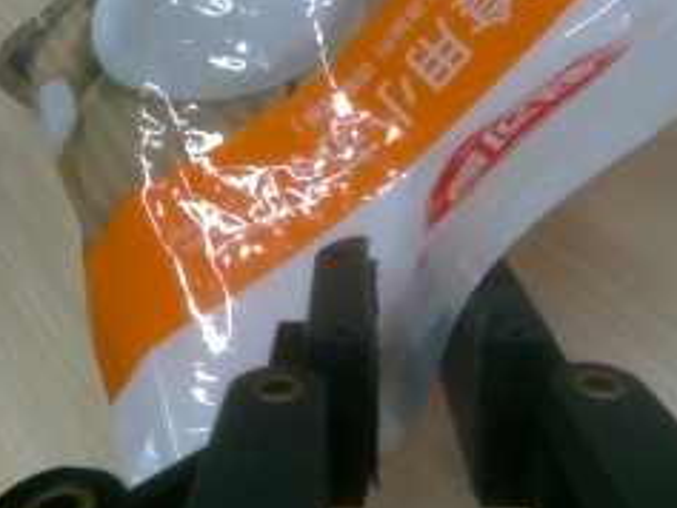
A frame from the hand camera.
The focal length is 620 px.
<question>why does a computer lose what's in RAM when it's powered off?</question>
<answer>RAM is volatile, so it needs power to hold its data.</answer>
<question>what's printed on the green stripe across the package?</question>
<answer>The stripe is orange, not green, and it has white Asian-style characters on it.</answer>
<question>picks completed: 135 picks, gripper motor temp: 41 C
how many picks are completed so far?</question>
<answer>135 picks are completed so far.</answer>
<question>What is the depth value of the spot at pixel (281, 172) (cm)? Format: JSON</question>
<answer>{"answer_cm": 14.2}</answer>
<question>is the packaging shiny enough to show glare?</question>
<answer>Yes, there are bright reflections on the plastic.</answer>
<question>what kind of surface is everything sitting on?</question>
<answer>a light wood-grain surface</answer>
